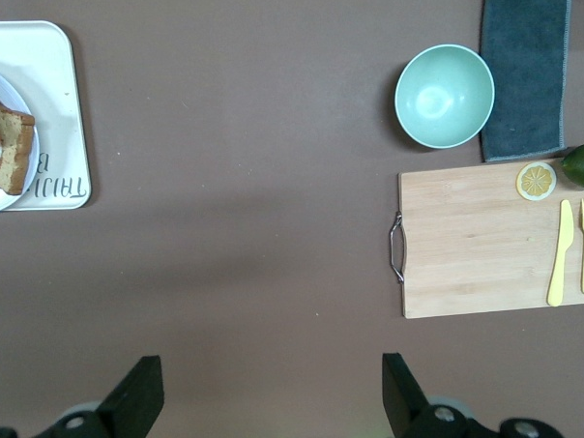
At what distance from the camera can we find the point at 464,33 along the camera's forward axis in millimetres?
526

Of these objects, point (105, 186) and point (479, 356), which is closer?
point (105, 186)

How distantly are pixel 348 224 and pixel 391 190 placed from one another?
0.271ft

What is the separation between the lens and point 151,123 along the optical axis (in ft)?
1.83

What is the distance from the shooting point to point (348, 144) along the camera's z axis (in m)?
0.56

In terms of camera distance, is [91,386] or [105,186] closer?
[105,186]

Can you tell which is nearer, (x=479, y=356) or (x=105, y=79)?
(x=105, y=79)

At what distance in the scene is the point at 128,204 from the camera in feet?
1.91

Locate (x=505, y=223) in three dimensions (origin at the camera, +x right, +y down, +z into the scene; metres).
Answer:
(0.327, 0.007, 0.564)

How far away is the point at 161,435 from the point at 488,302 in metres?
0.61

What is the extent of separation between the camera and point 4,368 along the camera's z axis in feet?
2.10

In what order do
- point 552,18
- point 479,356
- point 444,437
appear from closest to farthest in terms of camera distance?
point 444,437 → point 552,18 → point 479,356

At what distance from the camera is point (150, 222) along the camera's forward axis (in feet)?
1.93

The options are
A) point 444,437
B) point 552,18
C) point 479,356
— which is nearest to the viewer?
point 444,437

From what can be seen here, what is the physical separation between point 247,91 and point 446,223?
35.8cm

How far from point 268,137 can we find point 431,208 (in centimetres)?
26.8

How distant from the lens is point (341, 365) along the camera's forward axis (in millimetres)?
626

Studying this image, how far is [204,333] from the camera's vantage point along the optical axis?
62.0 cm

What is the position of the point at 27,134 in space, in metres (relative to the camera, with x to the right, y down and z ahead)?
(-0.367, -0.117, 0.522)

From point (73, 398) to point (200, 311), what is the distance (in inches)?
11.20

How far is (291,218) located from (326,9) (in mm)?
302

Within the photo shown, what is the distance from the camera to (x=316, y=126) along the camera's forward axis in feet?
1.82

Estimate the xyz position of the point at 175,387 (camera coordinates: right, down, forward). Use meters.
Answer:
(-0.200, 0.290, 0.640)
